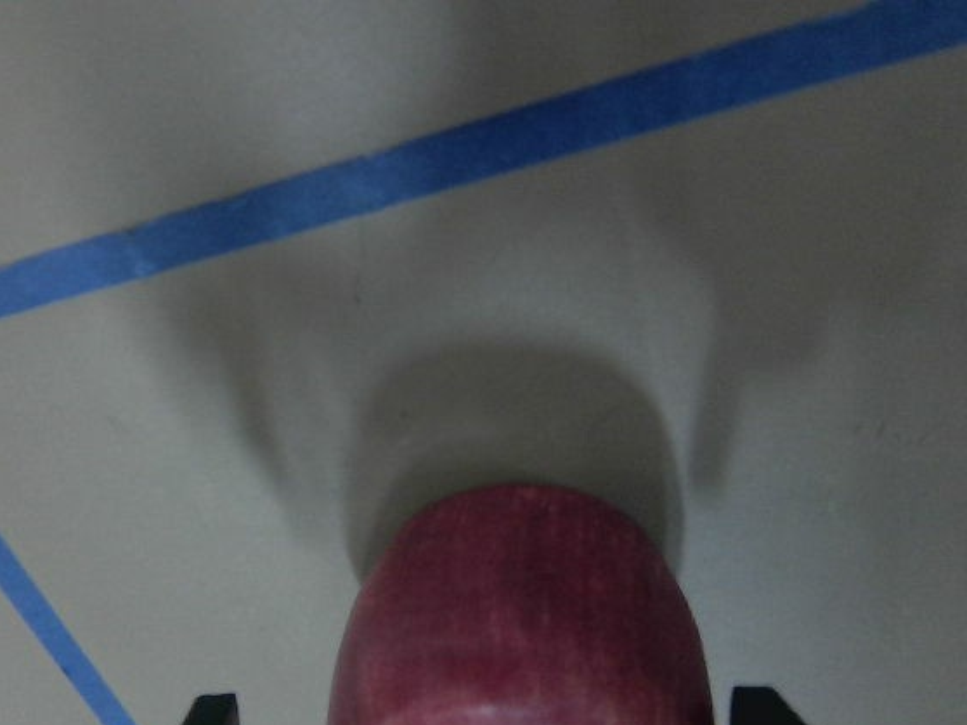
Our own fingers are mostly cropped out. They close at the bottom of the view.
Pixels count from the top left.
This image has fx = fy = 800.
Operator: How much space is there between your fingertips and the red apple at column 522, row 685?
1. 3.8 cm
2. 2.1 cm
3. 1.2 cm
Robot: 1. 3.8 cm
